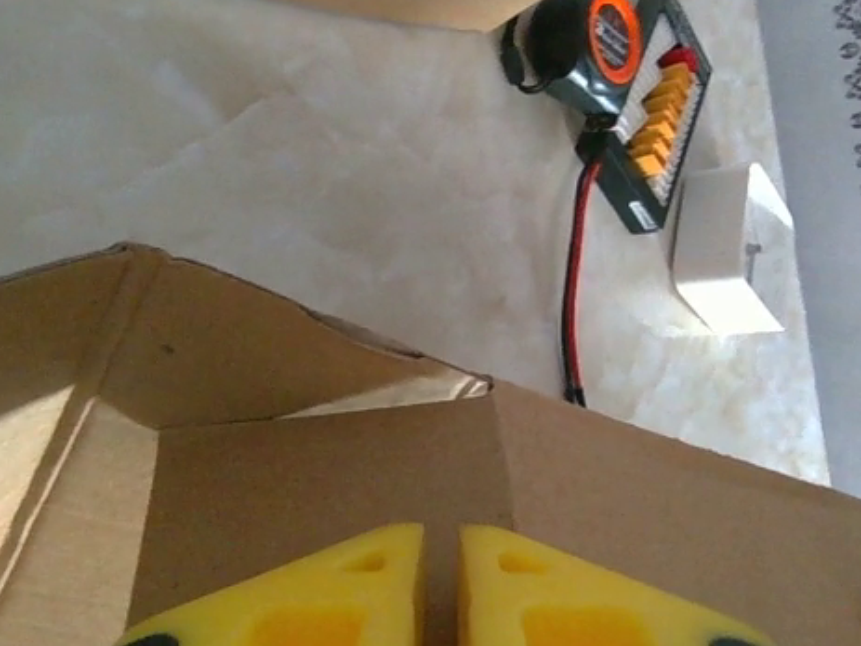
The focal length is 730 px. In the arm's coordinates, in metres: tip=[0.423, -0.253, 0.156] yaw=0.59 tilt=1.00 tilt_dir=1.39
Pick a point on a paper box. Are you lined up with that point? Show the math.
Paper box: at (322, 477)
Going straight down, the gripper lands at: (44, 497)
Error right in the image ≈ -0.006 m (as if seen from straight overhead; perspective puts the point's pixel right of the landing spot)
Error up in the image ≈ 0.010 m
Image right, in the arm's axes = (cos(yaw), sin(yaw)) = (cos(0.59), sin(0.59)) = (0.831, 0.556)
Image up, in the arm's axes = (-sin(yaw), cos(yaw)) = (-0.556, 0.831)
Move = error right · image right + error up · image up = -0.006 · (0.831, 0.556) + 0.010 · (-0.556, 0.831) = (-0.011, 0.005) m
New position = tip + move = (0.423, -0.253) + (-0.011, 0.005) = (0.412, -0.248) m
Distance to move = √((-0.011)² + 0.005²) = 0.012 m
Lined up (within 0.02 m)? 0.012 < 0.02, so yes
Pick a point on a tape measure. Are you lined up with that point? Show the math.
Tape measure: at (581, 28)
Going straight down, the gripper lands at: (44, 497)
Error right in the image ≈ 0.189 m
Error up in the image ≈ 0.195 m
Image right, in the arm's axes = (cos(yaw), sin(yaw)) = (cos(0.59), sin(0.59)) = (0.831, 0.556)
Image up, in the arm's axes = (-sin(yaw), cos(yaw)) = (-0.556, 0.831)
Move = error right · image right + error up · image up = 0.189 · (0.831, 0.556) + 0.195 · (-0.556, 0.831) = (0.049, 0.267) m
New position = tip + move = (0.423, -0.253) + (0.049, 0.267) = (0.472, 0.014) m
Distance to move = √(0.049² + 0.267²) = 0.271 m
Lined up (within 0.02 m)? 0.271 ≥ 0.02, so no
